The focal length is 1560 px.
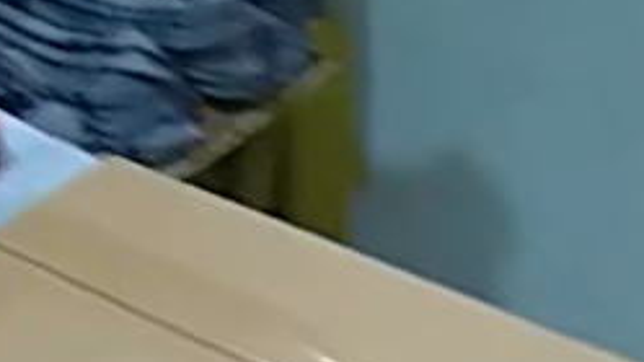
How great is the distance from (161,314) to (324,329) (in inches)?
4.06

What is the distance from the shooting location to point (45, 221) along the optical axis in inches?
39.52

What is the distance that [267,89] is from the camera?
1.381m

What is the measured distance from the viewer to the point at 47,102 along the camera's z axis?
126.7cm

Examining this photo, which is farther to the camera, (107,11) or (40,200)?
(107,11)

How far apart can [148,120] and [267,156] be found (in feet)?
0.664

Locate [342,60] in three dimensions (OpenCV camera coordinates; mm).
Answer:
(19, -110, 1421)

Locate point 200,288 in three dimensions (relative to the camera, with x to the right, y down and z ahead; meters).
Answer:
(-0.075, 0.066, 0.963)

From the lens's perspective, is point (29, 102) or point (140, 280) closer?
point (140, 280)

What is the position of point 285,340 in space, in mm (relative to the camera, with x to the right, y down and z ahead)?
(-21, 93, 922)

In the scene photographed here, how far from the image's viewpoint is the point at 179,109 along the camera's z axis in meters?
1.314

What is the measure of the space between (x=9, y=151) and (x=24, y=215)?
0.076 meters

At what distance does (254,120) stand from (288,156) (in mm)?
89

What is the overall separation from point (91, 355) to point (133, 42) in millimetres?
433

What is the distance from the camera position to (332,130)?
1.473m

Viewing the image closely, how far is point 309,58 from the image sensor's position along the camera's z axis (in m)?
1.407

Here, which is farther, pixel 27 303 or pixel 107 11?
pixel 107 11

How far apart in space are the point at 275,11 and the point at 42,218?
0.446 meters

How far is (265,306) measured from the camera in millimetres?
943

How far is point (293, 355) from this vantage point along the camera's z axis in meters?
0.912

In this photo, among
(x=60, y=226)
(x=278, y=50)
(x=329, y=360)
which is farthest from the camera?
(x=278, y=50)

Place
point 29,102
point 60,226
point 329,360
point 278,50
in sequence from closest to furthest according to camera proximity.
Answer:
point 329,360 < point 60,226 < point 29,102 < point 278,50

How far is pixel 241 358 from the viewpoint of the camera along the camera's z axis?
916 mm
